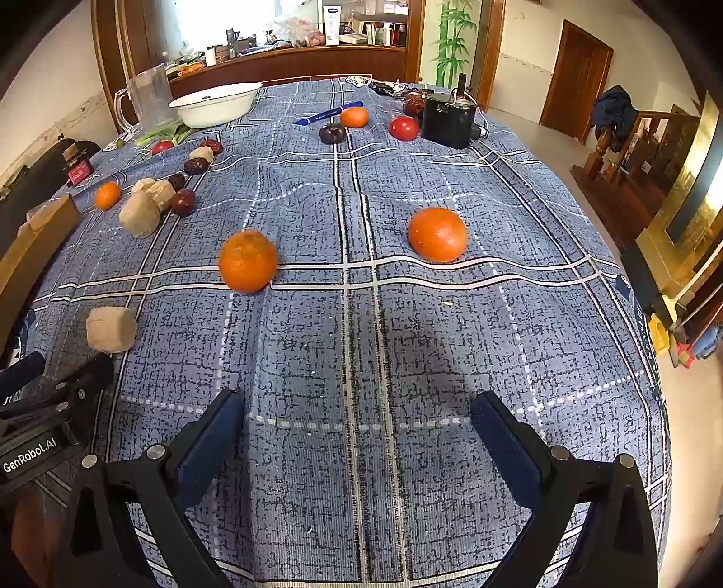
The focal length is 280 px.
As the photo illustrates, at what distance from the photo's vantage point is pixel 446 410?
10.8 cm

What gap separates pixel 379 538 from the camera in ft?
0.260

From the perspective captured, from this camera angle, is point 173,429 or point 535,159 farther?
point 535,159

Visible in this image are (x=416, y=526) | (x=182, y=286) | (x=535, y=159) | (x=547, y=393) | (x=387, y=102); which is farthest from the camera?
(x=387, y=102)

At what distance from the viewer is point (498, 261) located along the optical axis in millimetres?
150

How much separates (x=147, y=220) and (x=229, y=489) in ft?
0.663

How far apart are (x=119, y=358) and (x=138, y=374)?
23mm

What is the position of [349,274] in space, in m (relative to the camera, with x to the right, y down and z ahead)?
(-0.004, -0.020, 0.148)

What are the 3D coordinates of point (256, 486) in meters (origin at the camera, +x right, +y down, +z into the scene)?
(-0.040, 0.069, 0.089)

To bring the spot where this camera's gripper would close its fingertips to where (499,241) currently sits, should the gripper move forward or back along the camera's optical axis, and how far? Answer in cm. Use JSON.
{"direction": "forward", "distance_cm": 3.5}

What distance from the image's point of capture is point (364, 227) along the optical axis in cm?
16.1

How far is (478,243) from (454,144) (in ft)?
0.537

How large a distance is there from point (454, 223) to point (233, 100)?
1.193ft

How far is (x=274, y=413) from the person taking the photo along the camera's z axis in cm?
10.7

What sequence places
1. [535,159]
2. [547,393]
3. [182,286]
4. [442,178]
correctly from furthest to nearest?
[535,159] → [442,178] → [182,286] → [547,393]

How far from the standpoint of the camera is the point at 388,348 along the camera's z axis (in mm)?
124

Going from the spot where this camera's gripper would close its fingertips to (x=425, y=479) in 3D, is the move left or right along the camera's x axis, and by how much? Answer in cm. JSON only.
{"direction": "right", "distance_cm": 2.6}

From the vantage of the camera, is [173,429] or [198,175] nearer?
[173,429]

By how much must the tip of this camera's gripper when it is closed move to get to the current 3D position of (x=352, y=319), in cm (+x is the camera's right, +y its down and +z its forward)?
(-0.3, -3.3, 0.4)

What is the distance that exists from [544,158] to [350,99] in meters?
2.828

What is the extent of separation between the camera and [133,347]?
123 mm

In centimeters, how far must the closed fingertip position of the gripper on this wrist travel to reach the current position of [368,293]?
4.7

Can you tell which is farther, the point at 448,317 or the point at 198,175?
the point at 198,175

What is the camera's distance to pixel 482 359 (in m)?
0.120

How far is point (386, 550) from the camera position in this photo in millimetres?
76

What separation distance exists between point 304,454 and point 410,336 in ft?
0.231

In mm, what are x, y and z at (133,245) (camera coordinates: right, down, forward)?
(-187, -55, 171)
